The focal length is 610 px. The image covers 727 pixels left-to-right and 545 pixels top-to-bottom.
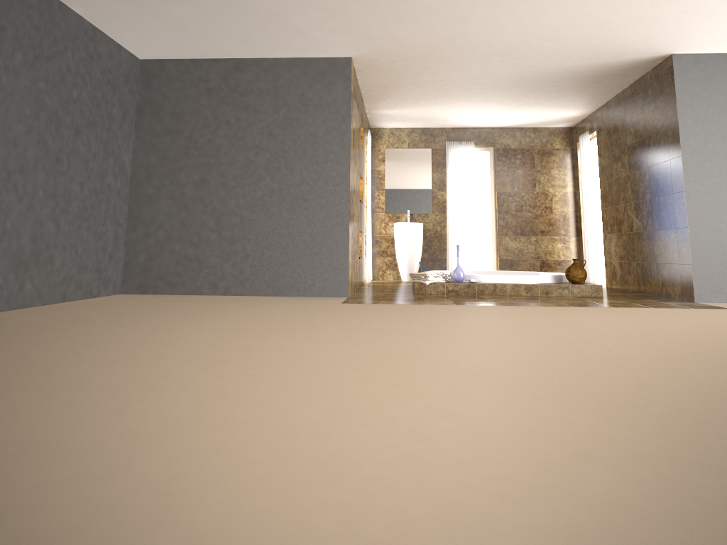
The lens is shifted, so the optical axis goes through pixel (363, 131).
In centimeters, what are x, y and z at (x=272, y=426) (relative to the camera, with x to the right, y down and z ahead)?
(-24, 77, 160)

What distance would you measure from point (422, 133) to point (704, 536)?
9.29m

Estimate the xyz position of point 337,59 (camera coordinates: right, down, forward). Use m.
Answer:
(-0.28, -0.77, 6.59)

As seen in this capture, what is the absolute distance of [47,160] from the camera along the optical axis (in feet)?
16.3

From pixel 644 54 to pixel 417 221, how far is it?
4.69 meters

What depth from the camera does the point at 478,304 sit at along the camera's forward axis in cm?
546

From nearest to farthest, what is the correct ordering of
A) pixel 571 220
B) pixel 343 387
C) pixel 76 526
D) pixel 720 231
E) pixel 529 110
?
pixel 76 526
pixel 343 387
pixel 720 231
pixel 529 110
pixel 571 220

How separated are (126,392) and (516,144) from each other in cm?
881

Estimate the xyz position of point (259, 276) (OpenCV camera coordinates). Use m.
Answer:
(-1.05, 1.47, 6.20)

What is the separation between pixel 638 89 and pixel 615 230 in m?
1.98

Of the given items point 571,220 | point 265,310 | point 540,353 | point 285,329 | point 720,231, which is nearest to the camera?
point 540,353

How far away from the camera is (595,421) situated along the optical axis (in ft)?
5.49

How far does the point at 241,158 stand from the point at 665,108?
4530mm

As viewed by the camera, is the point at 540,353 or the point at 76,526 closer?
the point at 76,526

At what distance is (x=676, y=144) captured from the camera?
6.29 metres

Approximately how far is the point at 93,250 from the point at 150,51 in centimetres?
211

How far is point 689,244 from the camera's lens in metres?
6.00

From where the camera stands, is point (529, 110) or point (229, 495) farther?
point (529, 110)

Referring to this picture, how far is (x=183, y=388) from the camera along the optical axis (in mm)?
2027

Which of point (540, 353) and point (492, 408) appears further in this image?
point (540, 353)

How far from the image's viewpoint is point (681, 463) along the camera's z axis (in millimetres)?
1345

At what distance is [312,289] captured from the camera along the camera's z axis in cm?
614

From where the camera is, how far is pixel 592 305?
17.8 feet
